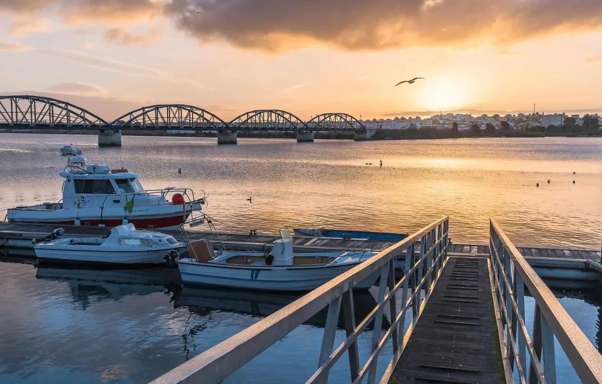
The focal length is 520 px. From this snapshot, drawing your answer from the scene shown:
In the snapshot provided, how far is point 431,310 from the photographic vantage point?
26.5 feet

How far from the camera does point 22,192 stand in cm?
4794

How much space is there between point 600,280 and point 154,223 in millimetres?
20035

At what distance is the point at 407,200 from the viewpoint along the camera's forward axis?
46156 mm

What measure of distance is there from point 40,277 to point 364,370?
62.7 ft

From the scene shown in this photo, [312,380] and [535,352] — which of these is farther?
[535,352]

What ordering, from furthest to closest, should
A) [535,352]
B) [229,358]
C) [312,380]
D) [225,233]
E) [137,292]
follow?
[225,233]
[137,292]
[535,352]
[312,380]
[229,358]

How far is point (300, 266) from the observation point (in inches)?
668

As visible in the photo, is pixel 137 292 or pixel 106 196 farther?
pixel 106 196

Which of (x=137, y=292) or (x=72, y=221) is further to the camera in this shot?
(x=72, y=221)

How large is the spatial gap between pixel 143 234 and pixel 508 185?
1957 inches

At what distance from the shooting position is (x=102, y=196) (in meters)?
26.2

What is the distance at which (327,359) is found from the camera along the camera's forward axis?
9.94 feet

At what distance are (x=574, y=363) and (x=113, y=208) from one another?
26.5m

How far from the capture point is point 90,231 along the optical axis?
79.0ft

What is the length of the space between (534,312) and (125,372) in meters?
10.4

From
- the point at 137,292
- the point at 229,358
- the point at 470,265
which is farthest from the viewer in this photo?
the point at 137,292

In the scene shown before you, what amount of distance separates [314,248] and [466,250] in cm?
554

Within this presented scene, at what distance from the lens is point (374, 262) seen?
417 cm

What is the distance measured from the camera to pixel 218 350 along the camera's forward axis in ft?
6.39

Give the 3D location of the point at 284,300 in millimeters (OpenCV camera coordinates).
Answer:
(-542, 3508, 16859)

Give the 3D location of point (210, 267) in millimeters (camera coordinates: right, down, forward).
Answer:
(-3064, 2547, 17594)

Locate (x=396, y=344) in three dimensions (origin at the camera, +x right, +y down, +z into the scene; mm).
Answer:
(1124, 1805, 6137)
